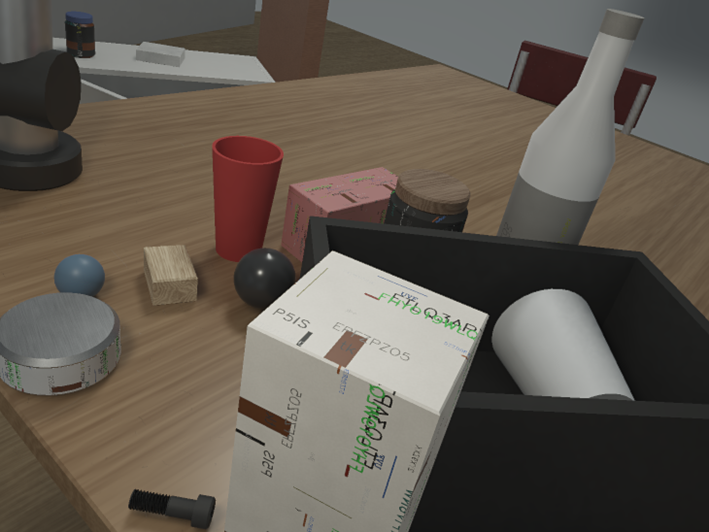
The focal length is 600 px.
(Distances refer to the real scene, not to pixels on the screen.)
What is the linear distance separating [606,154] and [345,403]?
0.399 m

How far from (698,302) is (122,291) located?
656 mm

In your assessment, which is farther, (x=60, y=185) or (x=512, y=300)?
(x=60, y=185)

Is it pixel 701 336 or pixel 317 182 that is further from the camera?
pixel 317 182

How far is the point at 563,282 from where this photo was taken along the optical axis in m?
0.526

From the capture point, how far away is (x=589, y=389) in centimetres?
42.5

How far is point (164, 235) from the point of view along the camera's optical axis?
0.635m

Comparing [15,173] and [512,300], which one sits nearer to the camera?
[512,300]

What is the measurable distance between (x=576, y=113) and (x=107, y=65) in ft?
4.070

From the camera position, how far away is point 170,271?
0.536 m

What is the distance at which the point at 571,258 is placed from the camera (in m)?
0.513

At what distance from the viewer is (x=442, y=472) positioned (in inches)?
13.87

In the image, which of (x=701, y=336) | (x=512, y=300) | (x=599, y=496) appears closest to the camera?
(x=599, y=496)

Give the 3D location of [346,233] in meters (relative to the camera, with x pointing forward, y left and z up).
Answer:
(0.474, 0.007, 0.026)

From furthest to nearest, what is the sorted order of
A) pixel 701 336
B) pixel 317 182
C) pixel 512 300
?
pixel 317 182
pixel 512 300
pixel 701 336

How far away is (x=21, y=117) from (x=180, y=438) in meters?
0.413

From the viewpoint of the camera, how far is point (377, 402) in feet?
0.661

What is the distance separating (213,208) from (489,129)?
0.660m

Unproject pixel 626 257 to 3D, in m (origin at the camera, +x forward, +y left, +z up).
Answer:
(0.519, -0.238, 0.007)

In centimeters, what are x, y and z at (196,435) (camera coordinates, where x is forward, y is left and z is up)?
(42.6, 11.1, -12.0)

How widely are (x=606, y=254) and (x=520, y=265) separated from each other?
3.02 inches

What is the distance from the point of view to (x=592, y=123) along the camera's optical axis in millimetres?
500

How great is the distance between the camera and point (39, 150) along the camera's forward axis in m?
0.661
